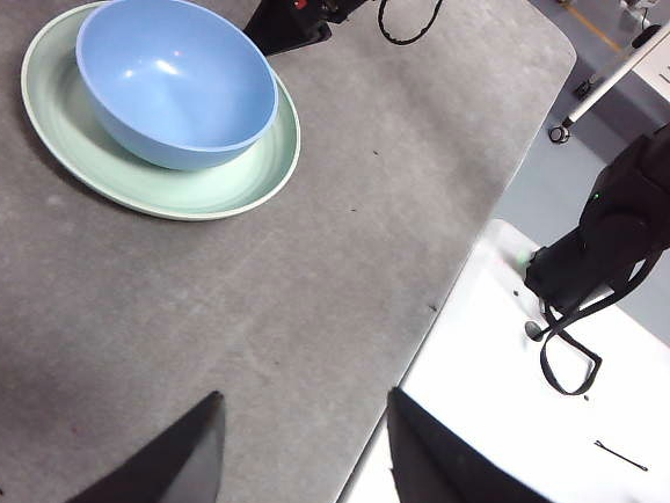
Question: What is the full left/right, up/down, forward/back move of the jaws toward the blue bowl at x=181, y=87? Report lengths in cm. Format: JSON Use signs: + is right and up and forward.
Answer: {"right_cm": -10, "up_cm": 7, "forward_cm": 34}

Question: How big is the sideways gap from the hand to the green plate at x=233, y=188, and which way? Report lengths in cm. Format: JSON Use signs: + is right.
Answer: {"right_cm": -6}

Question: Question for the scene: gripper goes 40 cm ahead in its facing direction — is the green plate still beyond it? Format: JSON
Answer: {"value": false}

